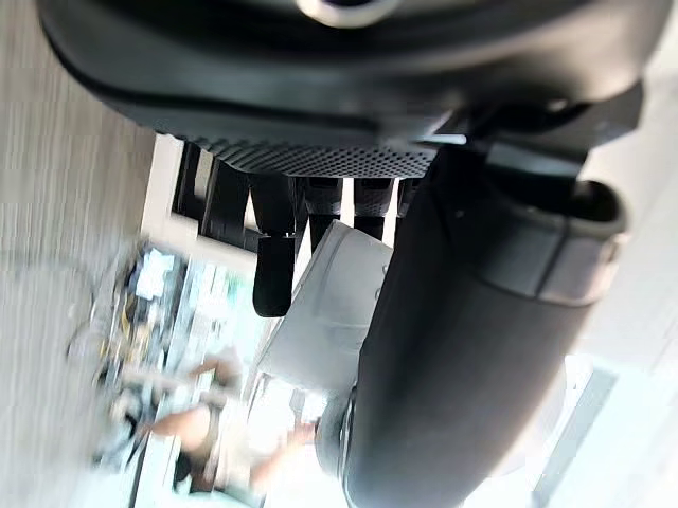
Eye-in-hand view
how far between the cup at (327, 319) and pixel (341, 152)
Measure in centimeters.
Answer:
5.8
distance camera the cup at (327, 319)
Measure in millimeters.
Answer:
111
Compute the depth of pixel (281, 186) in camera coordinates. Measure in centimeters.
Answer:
12.1
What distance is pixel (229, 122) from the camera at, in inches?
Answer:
2.0
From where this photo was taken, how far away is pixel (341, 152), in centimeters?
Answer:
7.7
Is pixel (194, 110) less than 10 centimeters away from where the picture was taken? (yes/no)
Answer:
Yes
